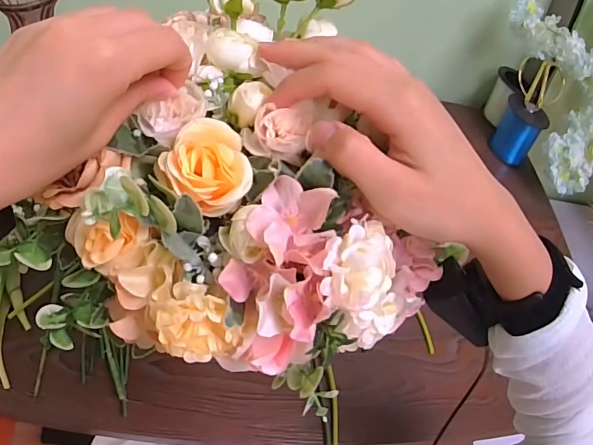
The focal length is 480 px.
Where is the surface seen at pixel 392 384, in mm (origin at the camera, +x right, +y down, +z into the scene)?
(117, 177, 511)

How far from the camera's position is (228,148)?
23.0cm

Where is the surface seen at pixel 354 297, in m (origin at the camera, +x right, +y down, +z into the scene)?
(0.027, 0.033, 0.212)

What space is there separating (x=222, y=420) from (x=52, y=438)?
81.4 centimetres

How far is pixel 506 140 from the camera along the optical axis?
0.792m

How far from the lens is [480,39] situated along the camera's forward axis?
79.3cm

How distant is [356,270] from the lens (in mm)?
207

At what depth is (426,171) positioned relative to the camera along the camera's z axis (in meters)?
0.212

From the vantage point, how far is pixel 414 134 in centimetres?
21.2

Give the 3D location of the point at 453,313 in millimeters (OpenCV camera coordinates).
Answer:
(107, 58, 299)

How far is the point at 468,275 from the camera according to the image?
0.976ft

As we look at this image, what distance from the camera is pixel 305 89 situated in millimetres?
227

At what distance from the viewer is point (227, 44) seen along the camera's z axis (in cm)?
25.3
